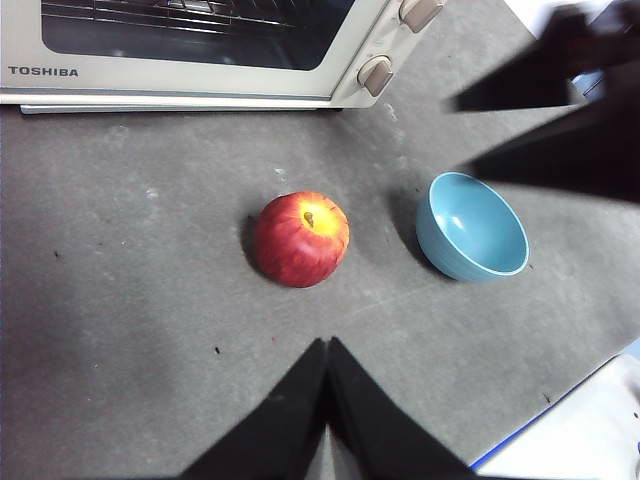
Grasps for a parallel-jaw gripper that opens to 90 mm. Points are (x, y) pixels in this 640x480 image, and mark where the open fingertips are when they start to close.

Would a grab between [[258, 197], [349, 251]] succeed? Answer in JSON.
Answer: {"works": true}

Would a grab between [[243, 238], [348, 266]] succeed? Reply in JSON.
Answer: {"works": true}

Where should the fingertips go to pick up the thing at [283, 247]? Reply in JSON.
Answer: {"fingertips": [[253, 207], [342, 275]]}

